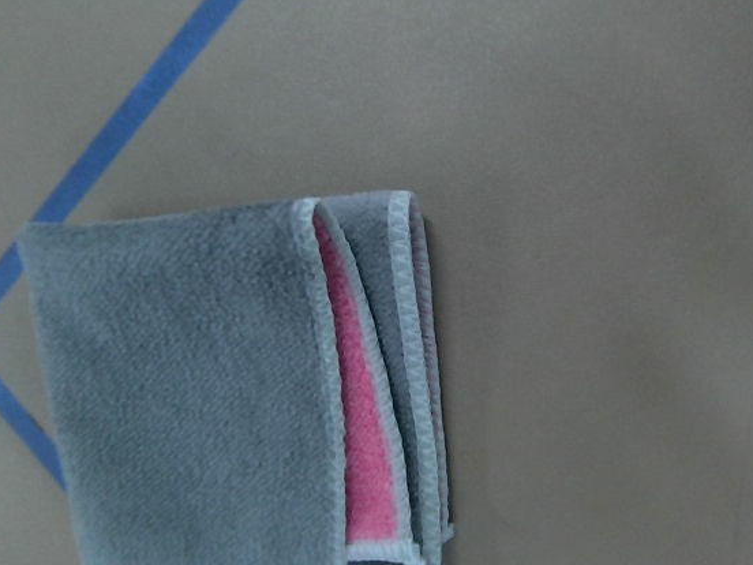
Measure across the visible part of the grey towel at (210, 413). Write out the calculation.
True span ≈ 13.5 cm
Edge pixels: (55, 427), (438, 395)
Span in the image = √((438 - 55)² + (427 - 395)²) = 384 px
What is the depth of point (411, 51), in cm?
20.3
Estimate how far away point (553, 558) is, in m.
0.21
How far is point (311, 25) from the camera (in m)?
0.21
